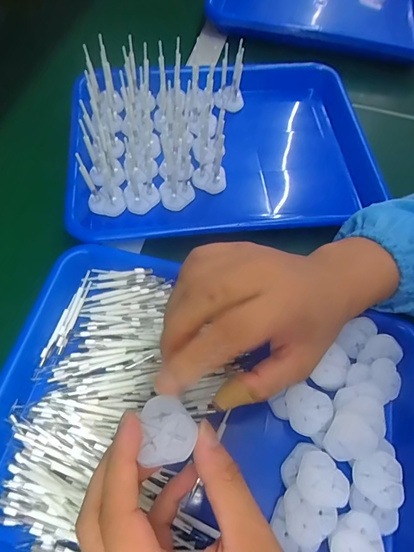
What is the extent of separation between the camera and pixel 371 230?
30.3 centimetres

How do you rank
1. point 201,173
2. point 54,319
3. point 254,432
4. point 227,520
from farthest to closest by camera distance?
point 201,173 > point 54,319 > point 254,432 > point 227,520

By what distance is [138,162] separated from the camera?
0.40 m

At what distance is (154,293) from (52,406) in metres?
0.12

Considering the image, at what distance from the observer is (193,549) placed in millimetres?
254

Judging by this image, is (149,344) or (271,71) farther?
(271,71)

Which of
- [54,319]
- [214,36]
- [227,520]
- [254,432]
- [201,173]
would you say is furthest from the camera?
[214,36]

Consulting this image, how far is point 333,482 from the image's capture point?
0.26m

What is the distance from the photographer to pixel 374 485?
0.878ft

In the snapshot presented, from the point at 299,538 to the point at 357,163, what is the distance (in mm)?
377

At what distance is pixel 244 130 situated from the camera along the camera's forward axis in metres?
0.45

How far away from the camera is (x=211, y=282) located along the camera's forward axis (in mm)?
215

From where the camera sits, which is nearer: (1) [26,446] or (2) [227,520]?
(2) [227,520]

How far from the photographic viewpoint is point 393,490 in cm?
26.5

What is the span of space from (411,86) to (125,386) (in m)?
0.59

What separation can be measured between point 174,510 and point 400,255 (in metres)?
0.24

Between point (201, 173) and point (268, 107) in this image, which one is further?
point (268, 107)

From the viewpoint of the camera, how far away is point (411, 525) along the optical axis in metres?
0.27

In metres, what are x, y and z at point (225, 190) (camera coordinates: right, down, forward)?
(0.021, -0.095, 0.405)

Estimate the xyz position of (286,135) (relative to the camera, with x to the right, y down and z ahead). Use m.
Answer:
(0.099, -0.175, 0.453)

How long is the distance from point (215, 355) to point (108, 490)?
0.269 feet

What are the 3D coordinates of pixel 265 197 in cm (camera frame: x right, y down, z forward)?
(6.6, -8.8, 40.9)

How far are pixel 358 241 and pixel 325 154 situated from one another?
188 millimetres
